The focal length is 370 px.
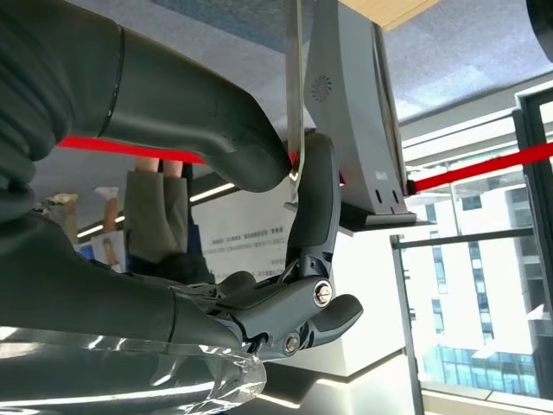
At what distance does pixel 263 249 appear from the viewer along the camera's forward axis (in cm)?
416.1

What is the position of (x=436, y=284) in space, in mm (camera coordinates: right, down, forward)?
(1760, 840, 3984)

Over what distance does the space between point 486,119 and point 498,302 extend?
5.808ft

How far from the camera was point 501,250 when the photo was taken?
3517mm

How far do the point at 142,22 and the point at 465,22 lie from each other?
171.9 cm

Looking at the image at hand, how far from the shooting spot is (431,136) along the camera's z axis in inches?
148.23

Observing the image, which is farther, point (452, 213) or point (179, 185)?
point (452, 213)

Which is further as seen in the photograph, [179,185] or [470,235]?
[470,235]

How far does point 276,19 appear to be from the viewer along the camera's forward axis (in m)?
1.822

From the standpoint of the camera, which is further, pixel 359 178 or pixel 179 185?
pixel 179 185

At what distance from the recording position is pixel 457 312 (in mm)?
3816

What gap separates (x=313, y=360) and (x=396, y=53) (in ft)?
8.875

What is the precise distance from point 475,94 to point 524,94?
0.412 meters

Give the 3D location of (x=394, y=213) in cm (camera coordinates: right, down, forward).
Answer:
(41.6, 2.0, 129.2)

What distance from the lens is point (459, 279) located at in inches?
149.83

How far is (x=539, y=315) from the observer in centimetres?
325.4

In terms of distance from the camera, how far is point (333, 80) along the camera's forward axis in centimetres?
134.0
